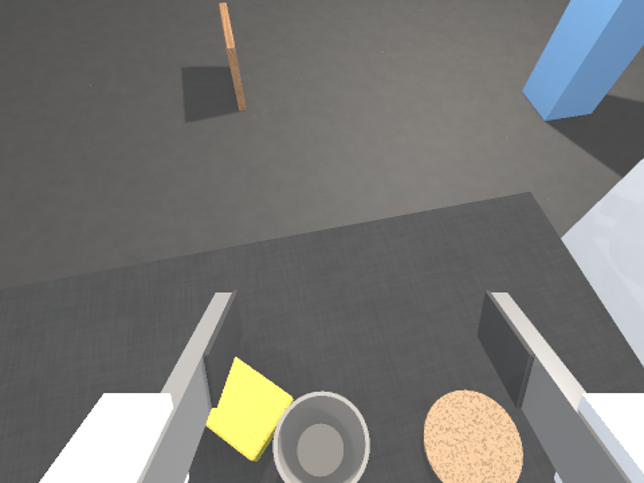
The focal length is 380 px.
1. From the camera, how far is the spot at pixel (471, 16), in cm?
It's 232.3 cm away.
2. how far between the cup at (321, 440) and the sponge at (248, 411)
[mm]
I get 71 mm.
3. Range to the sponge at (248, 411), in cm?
Roughly 32.3 cm.
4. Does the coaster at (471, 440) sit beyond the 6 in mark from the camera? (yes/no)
yes
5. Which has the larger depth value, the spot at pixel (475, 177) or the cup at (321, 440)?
The farther one is the spot at pixel (475, 177).
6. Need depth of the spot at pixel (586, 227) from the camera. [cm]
Maybe 62.8 cm.
